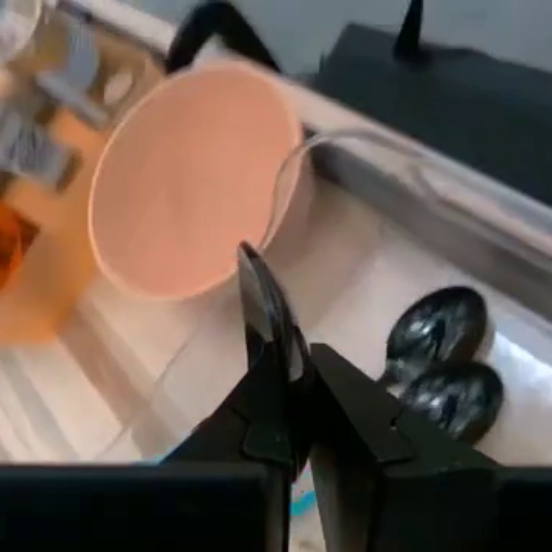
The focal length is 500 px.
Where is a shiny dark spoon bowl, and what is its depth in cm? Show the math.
Location: (440, 330)
Opposite edges: (387, 350), (487, 311)
Apparent size = √((487 − 387)² + (350 − 311)²) = 107 px
Real size ≈ 5.2 cm
Depth = focal length × real size ÷ apparent size = 500 × 5.2 ÷ 107 = 24.3 cm
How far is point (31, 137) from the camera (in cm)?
41.3
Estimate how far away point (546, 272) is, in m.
0.225
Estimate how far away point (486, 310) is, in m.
0.253
